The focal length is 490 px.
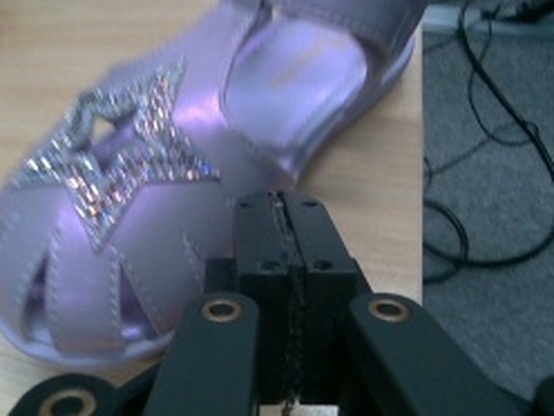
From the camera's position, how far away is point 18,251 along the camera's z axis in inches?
4.35

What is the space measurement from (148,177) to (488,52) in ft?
4.120

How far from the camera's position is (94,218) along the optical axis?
0.366ft

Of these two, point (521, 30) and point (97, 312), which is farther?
point (521, 30)

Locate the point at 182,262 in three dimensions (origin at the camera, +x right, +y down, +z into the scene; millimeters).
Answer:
(-20, 12, 103)

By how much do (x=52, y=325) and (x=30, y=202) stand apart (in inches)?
1.18

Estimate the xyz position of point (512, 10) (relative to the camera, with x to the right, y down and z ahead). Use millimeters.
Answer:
(603, -510, 1296)

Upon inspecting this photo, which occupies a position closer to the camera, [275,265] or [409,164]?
[275,265]

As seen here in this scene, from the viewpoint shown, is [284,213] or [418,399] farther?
[284,213]

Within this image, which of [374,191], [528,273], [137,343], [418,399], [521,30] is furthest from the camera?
[521,30]

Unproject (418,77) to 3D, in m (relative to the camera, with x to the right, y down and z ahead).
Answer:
(0.057, -0.053, 0.201)

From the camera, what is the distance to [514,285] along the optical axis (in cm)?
86.7

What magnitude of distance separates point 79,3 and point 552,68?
1.213 m

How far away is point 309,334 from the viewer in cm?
7.7

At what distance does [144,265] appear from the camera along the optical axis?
0.373ft

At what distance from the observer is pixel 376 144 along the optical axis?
0.180 meters

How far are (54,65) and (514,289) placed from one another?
2.794 ft

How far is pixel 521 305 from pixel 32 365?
870 mm

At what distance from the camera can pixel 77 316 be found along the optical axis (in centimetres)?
11.0

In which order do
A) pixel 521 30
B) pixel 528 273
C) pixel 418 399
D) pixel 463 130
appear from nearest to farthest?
pixel 418 399 → pixel 528 273 → pixel 463 130 → pixel 521 30

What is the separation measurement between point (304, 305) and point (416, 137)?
12.4cm

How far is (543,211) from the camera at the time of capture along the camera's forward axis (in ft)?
3.109

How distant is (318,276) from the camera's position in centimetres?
7.6
